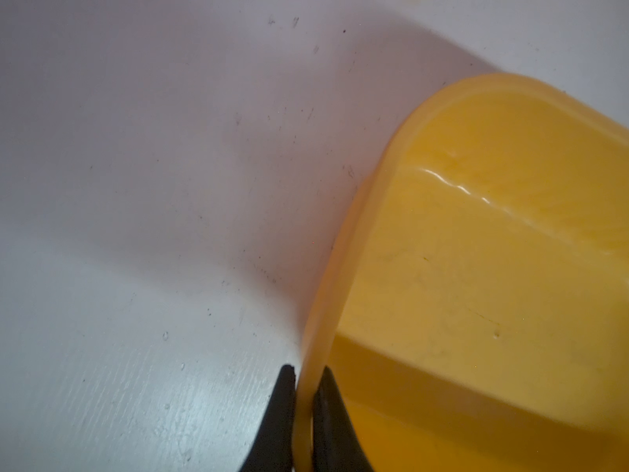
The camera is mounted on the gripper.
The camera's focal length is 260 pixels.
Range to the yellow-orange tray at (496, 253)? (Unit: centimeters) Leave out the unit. 16.9
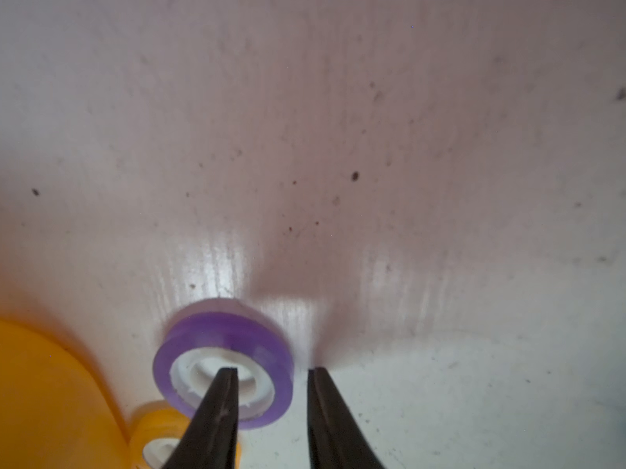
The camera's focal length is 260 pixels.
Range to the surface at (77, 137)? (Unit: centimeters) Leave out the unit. 6.4
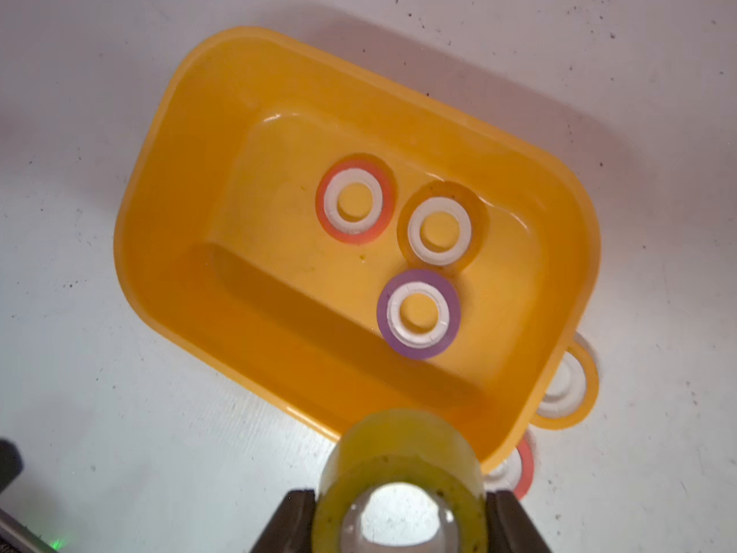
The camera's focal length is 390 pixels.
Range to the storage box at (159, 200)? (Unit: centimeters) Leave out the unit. 27.6
